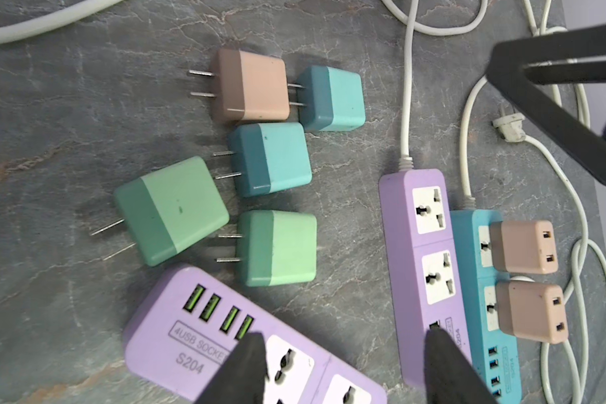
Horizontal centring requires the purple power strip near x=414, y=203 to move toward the left.
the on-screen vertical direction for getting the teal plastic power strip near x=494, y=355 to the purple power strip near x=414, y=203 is up
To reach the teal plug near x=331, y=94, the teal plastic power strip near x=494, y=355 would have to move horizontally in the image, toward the left.
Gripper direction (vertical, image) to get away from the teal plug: down.
